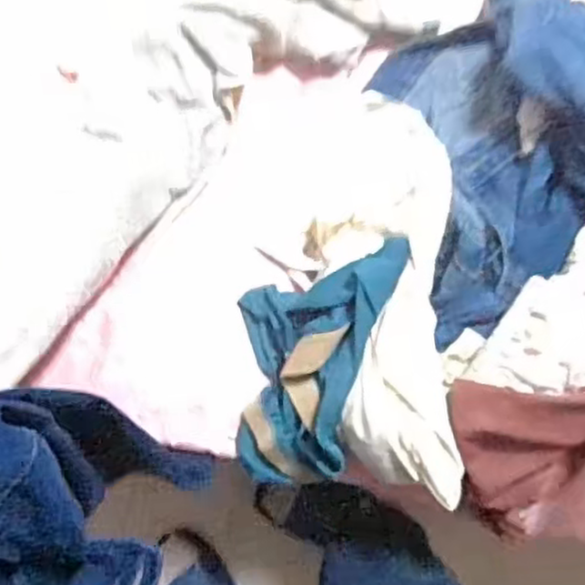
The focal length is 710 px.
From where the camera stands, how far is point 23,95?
730 millimetres

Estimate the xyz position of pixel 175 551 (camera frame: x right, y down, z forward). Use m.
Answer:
(-0.190, 0.416, 1.145)

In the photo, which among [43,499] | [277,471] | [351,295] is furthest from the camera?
[277,471]

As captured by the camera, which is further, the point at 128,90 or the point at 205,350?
the point at 205,350

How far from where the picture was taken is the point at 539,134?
651mm

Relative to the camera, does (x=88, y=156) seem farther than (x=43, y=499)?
Yes

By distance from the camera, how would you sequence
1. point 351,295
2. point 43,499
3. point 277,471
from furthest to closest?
point 277,471 > point 351,295 > point 43,499

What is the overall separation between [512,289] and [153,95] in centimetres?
37.9

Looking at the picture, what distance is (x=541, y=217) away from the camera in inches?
25.43

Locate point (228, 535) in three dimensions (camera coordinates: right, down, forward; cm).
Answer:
(-11.1, 41.5, 122.5)

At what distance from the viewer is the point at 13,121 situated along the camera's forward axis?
0.721 meters

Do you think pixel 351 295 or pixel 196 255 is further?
pixel 196 255

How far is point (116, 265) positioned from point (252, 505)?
2.252 feet

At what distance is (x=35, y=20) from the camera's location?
74.3cm

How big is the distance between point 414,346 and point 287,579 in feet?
2.375

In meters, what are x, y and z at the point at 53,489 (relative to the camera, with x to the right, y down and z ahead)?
(-0.161, 0.132, 0.473)

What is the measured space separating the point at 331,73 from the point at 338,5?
6.8 cm

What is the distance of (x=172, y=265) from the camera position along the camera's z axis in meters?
0.762

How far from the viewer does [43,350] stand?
2.256 ft

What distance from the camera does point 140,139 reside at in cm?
68.1

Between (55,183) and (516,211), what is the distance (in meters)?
0.444

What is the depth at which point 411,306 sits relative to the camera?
2.138 feet

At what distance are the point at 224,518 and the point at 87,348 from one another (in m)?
0.601
